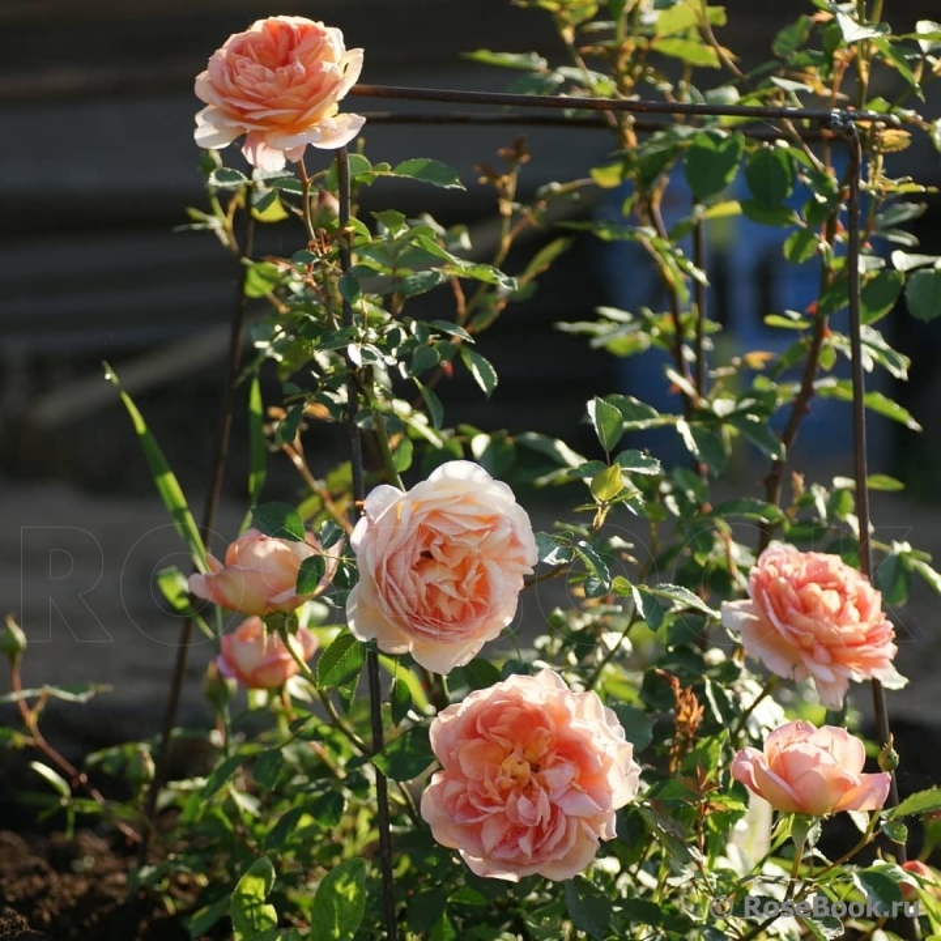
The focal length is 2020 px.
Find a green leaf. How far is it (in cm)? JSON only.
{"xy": [162, 476], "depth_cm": 105.4}
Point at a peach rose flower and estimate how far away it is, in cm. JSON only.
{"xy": [528, 778], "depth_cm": 84.1}
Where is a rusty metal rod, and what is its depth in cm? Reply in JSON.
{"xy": [631, 105], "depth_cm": 94.3}
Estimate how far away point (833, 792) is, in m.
0.86
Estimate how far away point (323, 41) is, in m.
0.88
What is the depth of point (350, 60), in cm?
88.9
